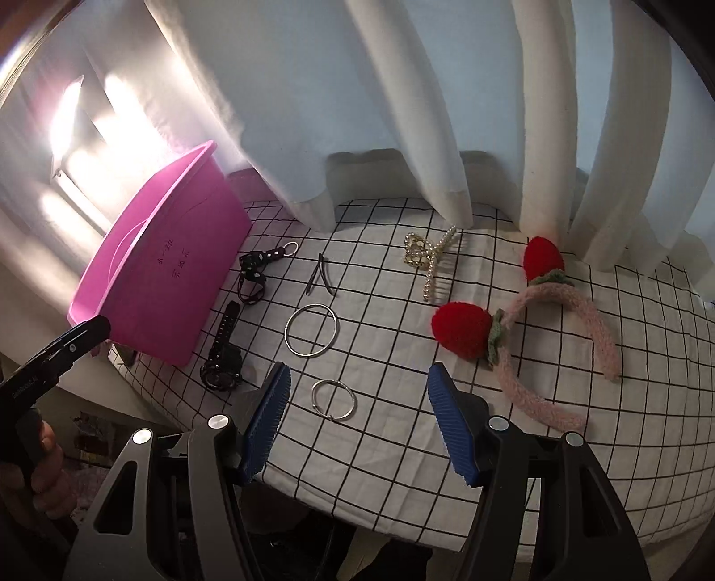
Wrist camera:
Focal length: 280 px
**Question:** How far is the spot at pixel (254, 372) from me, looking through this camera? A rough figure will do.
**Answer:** 13 in or so.

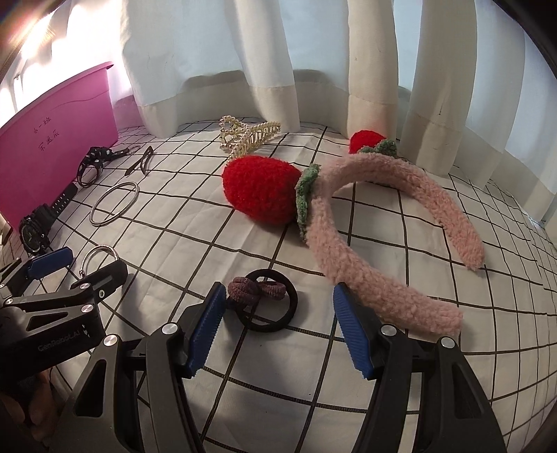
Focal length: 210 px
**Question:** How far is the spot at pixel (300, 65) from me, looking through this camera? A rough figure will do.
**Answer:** 9 in or so.

